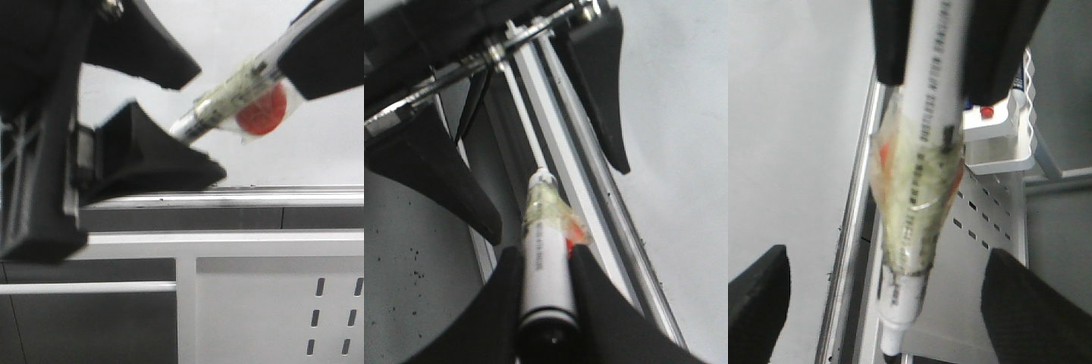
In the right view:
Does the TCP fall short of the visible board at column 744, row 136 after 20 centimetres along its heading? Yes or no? no
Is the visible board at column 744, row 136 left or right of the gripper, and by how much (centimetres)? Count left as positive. 8.2
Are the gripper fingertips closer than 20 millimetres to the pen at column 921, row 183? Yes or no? no
